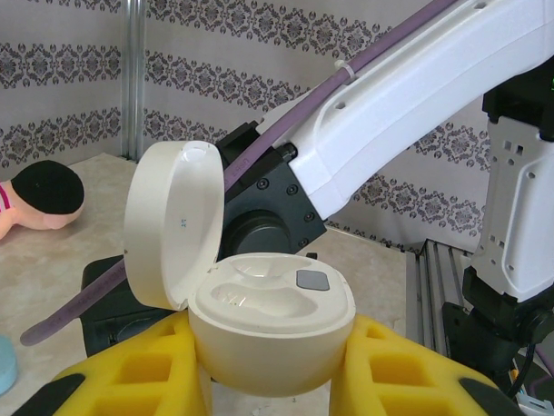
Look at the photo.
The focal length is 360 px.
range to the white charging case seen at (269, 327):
6.8 centimetres
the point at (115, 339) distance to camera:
20.5 centimetres
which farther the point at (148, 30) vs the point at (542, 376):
the point at (148, 30)
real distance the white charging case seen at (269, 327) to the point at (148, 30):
86.6 centimetres
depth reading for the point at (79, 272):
46.9 centimetres
